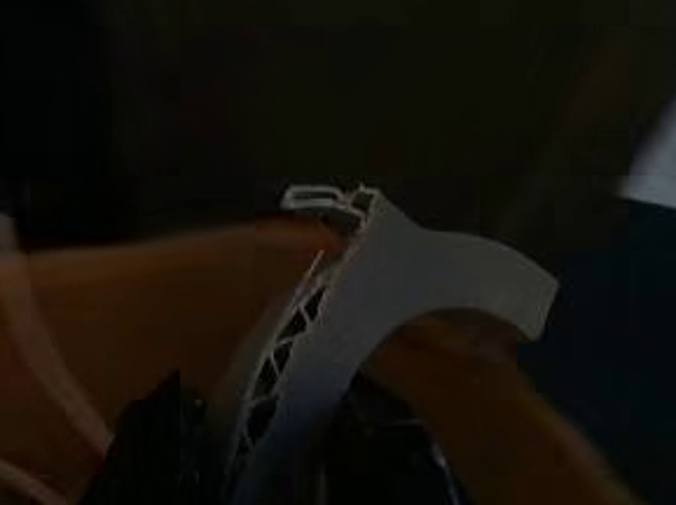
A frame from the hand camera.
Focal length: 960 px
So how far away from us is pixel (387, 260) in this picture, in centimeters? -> 10.4
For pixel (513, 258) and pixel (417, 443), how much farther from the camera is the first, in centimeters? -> 3.8
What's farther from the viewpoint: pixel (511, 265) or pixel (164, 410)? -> pixel (511, 265)
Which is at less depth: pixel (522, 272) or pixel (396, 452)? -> pixel (396, 452)
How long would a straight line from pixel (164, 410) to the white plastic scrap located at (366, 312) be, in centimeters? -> 2.3
